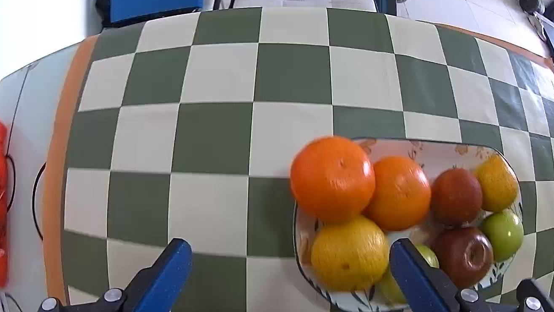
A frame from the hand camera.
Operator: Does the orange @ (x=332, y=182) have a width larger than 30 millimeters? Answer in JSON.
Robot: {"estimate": true}
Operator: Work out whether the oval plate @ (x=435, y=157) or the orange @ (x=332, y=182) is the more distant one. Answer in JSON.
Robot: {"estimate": "oval plate"}
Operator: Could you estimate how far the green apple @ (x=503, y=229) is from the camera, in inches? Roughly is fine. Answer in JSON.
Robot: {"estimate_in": 7}
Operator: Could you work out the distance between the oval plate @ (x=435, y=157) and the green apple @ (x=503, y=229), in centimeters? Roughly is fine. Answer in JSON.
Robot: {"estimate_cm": 11}
